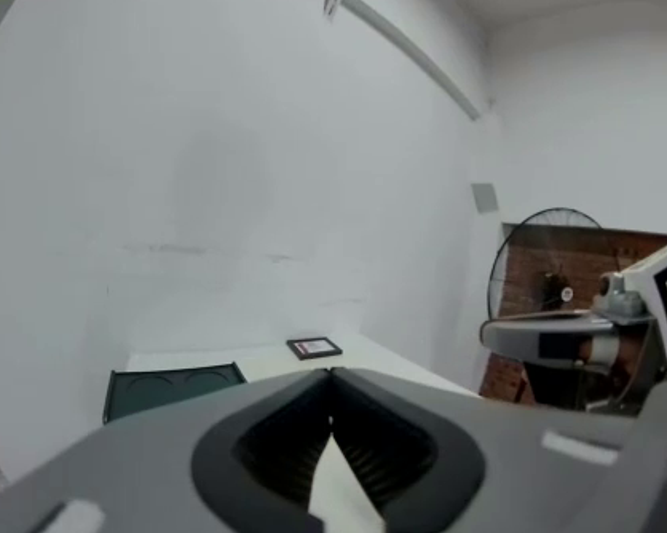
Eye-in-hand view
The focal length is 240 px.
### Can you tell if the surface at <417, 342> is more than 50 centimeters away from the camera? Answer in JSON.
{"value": true}

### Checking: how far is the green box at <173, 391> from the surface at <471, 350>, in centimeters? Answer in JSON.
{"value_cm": 188}

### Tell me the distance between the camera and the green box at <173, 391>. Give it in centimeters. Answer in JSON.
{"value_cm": 33}

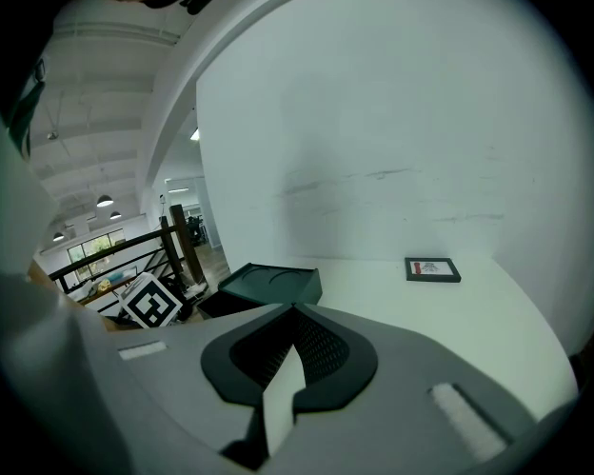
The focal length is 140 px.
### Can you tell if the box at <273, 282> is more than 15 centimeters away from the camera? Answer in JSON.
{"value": true}

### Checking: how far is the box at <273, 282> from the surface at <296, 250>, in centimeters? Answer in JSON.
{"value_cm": 29}

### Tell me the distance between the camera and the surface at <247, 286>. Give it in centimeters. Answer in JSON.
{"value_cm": 36}

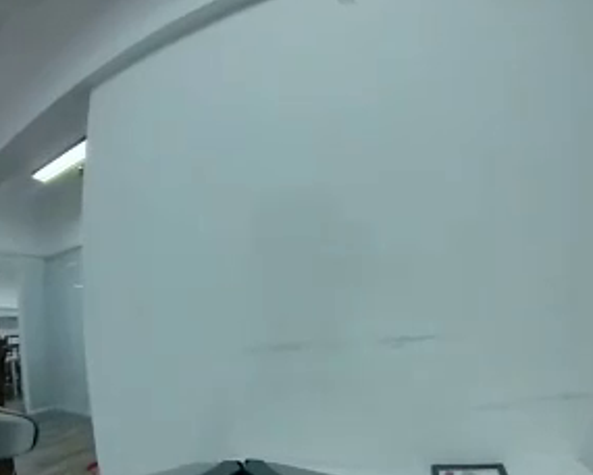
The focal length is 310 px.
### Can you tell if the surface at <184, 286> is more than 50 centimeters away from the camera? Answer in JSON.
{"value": true}

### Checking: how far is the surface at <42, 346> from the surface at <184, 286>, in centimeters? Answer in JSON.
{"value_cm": 434}

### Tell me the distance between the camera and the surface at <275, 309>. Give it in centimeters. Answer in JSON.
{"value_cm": 72}

